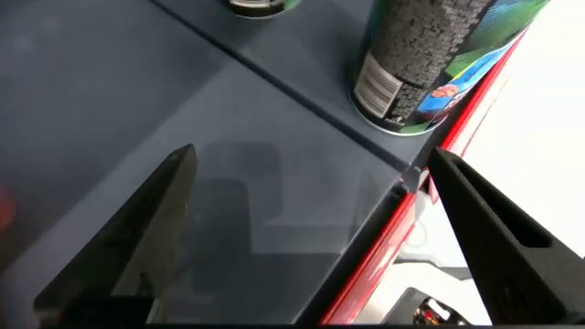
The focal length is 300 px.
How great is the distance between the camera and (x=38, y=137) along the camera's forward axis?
0.183m

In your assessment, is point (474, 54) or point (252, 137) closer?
point (474, 54)

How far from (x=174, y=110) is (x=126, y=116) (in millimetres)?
30

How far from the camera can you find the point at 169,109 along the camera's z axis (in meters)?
0.192

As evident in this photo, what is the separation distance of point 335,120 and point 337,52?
5.4 cm

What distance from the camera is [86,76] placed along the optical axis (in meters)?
0.200

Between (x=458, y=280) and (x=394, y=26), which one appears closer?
(x=394, y=26)

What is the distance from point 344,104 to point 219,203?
98 millimetres

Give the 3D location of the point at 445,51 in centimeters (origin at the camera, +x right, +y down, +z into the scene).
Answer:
(6.3, -4.9, 12.4)

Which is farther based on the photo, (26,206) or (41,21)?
(41,21)

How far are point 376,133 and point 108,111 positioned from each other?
169 mm

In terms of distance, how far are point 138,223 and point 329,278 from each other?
0.339 ft

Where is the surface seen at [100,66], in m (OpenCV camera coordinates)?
(-0.130, -0.071, 0.203)

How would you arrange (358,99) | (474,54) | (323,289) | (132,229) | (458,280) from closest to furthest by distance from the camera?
(132,229) → (474,54) → (323,289) → (358,99) → (458,280)

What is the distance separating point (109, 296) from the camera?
0.064 m

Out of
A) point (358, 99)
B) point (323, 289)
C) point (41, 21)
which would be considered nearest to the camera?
point (323, 289)

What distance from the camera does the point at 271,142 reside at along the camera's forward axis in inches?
7.24

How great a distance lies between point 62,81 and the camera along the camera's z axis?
0.650 feet

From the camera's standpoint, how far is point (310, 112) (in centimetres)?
19.2

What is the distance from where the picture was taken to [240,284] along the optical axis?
0.154 meters

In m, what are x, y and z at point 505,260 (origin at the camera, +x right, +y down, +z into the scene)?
(0.059, 0.025, 0.084)

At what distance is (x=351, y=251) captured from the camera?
0.528 ft

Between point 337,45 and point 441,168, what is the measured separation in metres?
0.129
